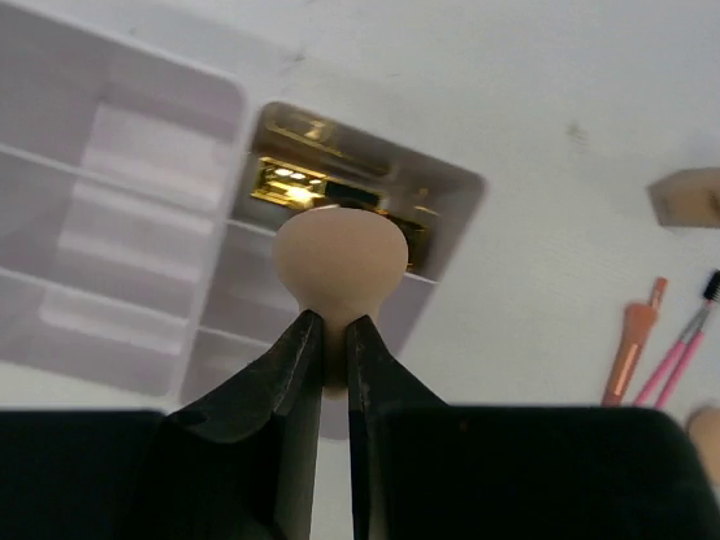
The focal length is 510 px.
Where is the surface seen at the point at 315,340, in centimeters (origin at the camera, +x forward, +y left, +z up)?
(12.5, 1.1, -1.7)

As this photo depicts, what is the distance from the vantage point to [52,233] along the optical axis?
0.272m

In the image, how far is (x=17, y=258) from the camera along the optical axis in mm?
241

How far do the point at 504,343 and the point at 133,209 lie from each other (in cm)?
25.4

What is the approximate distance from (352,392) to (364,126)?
0.807 feet

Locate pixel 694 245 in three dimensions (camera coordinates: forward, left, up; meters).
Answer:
(0.372, -0.246, 0.018)

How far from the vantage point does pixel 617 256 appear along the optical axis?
361 millimetres

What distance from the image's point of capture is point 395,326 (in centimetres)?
24.8

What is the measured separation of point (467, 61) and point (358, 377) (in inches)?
11.14

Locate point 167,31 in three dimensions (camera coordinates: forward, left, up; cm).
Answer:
(28.7, 11.1, 13.7)

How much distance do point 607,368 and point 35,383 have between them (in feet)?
1.248

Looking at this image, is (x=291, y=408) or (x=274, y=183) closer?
(x=291, y=408)

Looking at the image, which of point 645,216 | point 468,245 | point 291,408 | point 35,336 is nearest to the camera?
point 291,408

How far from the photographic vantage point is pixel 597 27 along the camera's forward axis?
33.6 centimetres

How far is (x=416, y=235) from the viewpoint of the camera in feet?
0.754

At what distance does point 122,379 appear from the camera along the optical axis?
255mm

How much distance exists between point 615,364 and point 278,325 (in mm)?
244

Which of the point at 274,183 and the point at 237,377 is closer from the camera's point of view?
the point at 237,377

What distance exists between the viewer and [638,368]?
376 millimetres

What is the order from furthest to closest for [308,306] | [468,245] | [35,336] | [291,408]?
[468,245]
[35,336]
[308,306]
[291,408]

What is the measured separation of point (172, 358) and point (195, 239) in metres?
0.074

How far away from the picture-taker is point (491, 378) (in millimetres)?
354

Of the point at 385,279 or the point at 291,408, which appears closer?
the point at 291,408
